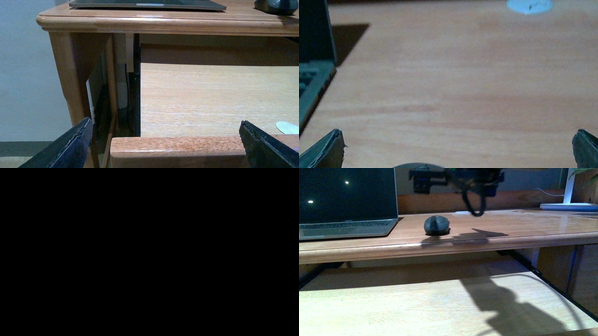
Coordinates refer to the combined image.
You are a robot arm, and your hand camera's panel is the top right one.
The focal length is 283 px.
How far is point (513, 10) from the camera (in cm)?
42.8
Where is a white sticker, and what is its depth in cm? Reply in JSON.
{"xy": [530, 3], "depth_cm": 44.0}
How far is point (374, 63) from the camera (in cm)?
33.9
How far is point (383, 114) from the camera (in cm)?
26.6
